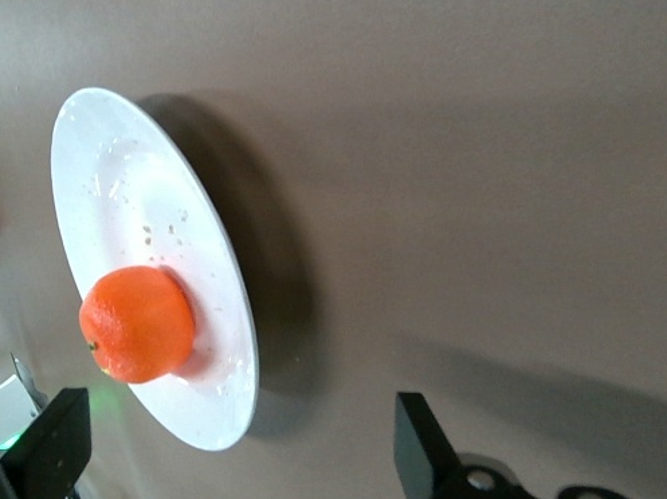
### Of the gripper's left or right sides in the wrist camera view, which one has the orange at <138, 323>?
left

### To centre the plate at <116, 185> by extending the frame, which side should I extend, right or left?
left

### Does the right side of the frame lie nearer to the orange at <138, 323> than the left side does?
no

